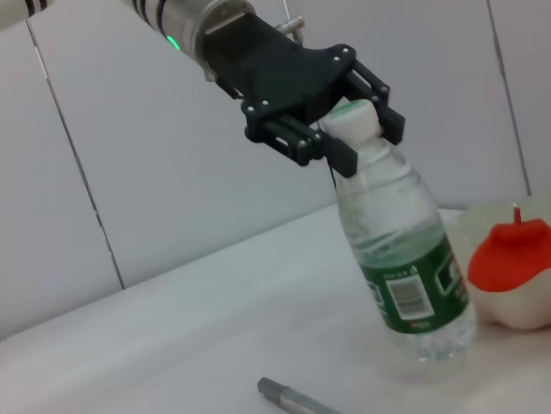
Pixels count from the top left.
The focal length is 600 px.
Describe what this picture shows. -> A black robot gripper is at the cap of a clear plastic bottle with a green label over a white surface, with a grey pen-like object in front and a white bowl-like object with something red on it to the right.
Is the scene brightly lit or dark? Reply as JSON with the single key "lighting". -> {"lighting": "bright"}
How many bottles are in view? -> Just one
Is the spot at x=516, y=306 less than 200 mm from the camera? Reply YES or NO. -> NO.
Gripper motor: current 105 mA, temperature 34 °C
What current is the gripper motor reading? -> The gripper motor current reads 105 mA.
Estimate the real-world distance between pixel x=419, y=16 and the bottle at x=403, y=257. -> Roughly 491 mm.
